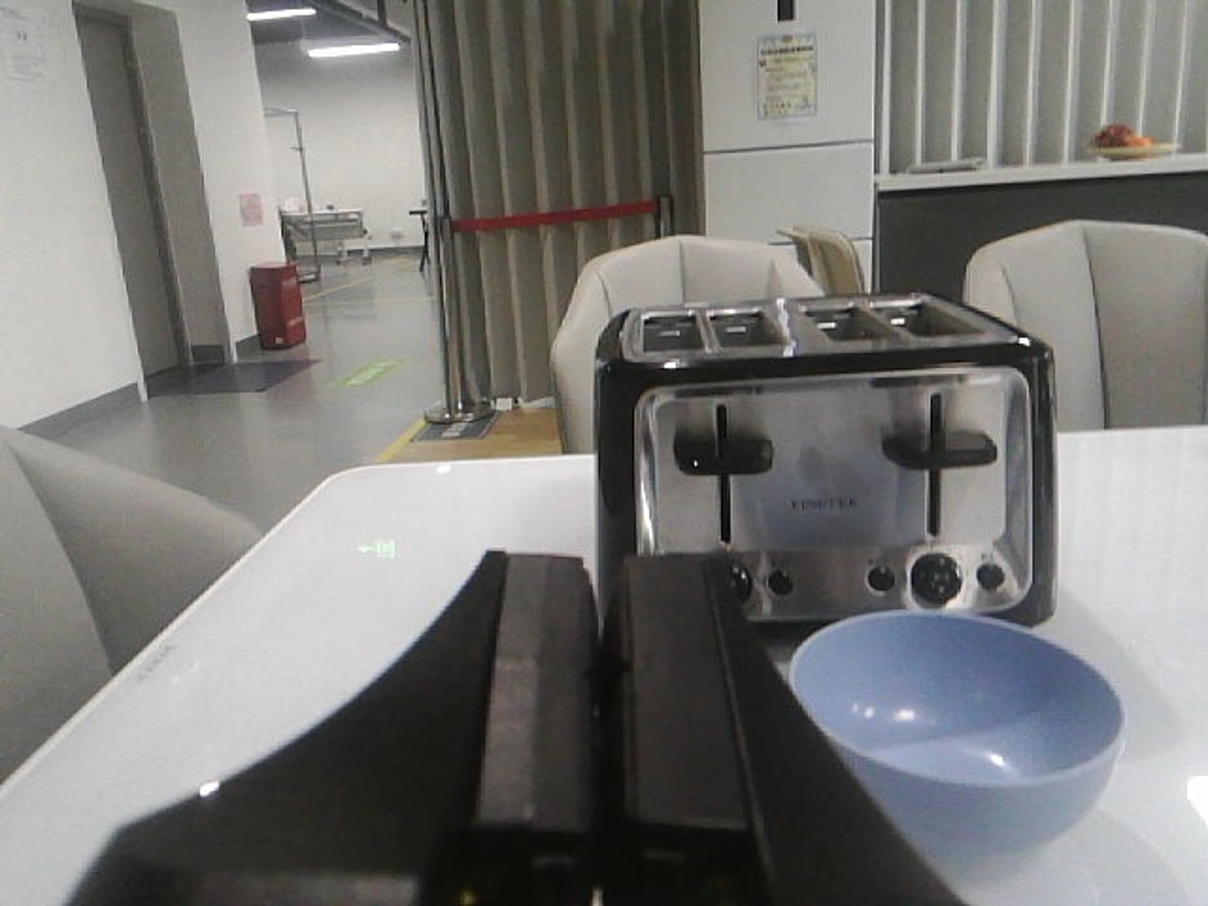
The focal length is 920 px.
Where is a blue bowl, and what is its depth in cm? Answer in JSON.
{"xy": [956, 727], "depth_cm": 44.4}
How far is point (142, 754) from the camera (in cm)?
49.0
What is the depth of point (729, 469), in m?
0.500
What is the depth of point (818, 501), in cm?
52.3
